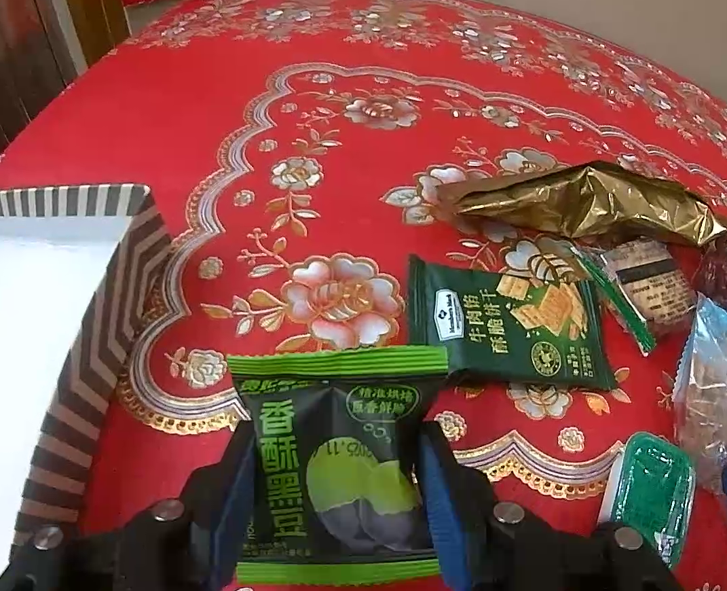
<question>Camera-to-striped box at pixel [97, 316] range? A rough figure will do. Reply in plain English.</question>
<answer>Estimated at 0.12 m.</answer>
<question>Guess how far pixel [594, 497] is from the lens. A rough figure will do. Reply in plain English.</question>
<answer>Estimated at 0.13 m.</answer>
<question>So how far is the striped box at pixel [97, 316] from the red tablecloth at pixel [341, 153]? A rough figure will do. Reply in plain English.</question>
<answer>0.15 m or so.</answer>
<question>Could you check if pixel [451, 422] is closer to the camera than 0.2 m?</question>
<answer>yes</answer>
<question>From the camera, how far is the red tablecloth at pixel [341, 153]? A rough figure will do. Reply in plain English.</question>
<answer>Looks like 0.22 m.</answer>
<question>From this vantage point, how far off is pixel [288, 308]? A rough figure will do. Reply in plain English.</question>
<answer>Roughly 0.17 m.</answer>
